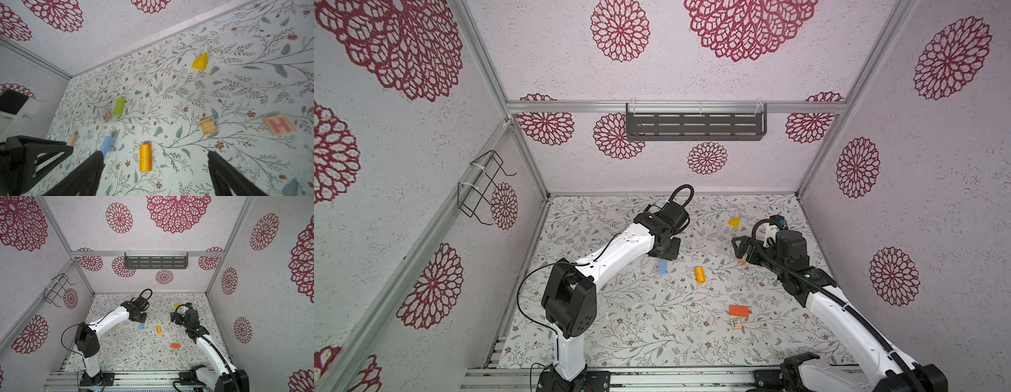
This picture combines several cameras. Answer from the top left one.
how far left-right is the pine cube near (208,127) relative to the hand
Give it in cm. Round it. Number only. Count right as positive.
+12
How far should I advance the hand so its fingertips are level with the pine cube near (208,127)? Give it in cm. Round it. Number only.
13
